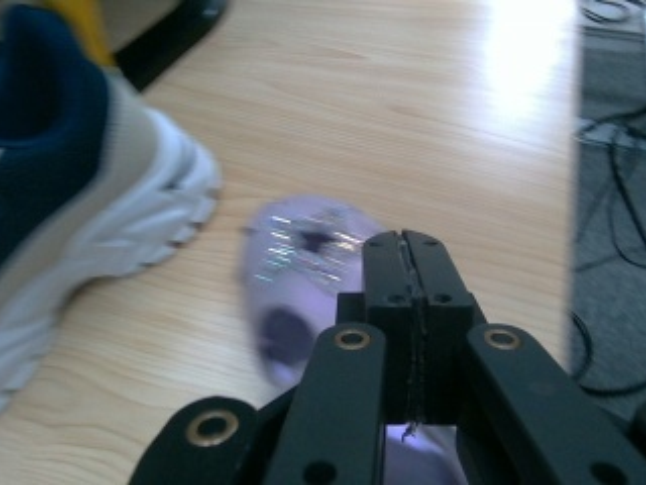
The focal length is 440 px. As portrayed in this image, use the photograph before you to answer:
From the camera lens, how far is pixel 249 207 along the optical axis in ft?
0.812

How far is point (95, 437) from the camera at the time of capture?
181 mm

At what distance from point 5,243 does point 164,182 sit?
6.7 cm

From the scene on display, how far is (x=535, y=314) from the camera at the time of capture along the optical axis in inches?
7.56

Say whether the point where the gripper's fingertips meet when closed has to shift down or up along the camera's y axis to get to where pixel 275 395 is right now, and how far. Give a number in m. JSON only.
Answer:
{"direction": "down", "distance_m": 0.057}

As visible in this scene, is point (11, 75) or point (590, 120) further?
point (590, 120)

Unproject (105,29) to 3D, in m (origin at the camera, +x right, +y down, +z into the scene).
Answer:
(-0.183, -0.181, 0.388)

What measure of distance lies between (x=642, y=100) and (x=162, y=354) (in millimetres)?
1471

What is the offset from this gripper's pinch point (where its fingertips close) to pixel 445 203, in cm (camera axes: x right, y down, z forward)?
(4.9, -2.8, 12.6)

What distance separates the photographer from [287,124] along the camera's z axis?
28.9 cm

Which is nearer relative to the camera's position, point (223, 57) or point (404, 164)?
point (404, 164)

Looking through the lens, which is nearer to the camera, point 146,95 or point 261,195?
point 261,195

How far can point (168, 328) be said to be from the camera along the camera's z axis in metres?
0.207

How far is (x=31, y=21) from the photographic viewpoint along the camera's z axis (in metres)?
0.175

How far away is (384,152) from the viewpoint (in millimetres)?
265

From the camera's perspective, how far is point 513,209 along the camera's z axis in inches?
9.03

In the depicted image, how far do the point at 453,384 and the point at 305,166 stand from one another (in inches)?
7.96

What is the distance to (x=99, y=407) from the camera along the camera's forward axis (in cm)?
18.8

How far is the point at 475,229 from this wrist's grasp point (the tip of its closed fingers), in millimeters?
129

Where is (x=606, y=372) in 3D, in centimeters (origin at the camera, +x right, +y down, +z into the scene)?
(52.1, 23.9, 75.7)

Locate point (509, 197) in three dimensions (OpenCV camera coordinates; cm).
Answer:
(10.4, -2.5, 23.5)

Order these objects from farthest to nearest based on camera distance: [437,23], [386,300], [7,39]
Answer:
[437,23] > [7,39] > [386,300]

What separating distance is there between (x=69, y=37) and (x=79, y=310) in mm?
120

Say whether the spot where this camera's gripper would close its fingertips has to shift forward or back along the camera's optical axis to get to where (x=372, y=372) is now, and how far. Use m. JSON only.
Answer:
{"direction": "back", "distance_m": 0.048}

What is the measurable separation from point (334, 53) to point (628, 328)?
31.80 inches

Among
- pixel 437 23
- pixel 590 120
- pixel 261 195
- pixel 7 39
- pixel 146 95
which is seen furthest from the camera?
pixel 590 120

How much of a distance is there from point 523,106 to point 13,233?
11.16 inches
